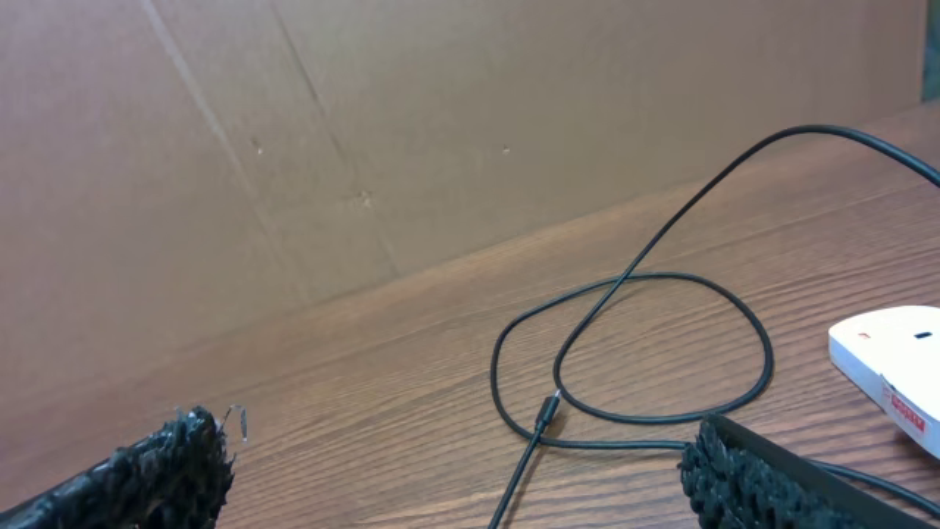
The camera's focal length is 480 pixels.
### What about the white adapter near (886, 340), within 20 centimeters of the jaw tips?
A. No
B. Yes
A

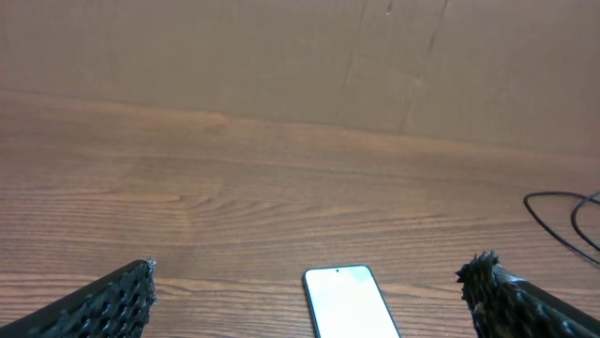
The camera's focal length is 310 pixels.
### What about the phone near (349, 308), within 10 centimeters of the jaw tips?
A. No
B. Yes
A

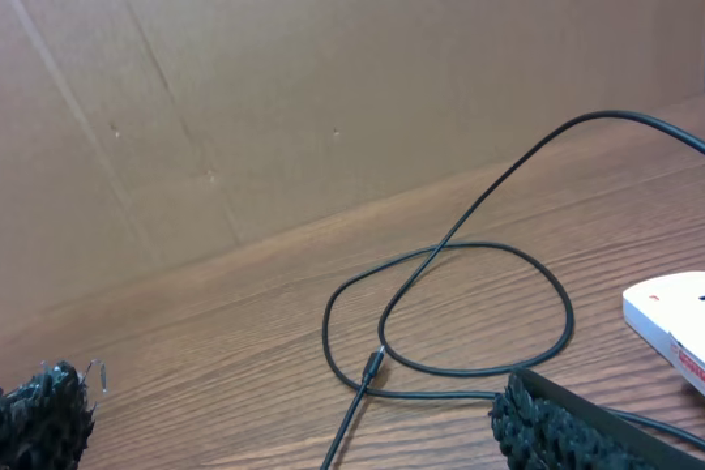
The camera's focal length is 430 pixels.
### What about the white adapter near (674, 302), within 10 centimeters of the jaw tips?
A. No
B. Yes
A

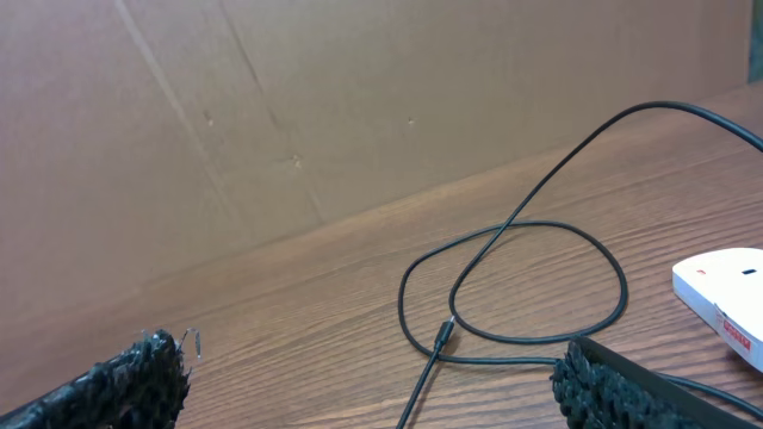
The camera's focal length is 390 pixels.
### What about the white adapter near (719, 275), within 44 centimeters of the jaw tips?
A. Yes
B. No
A

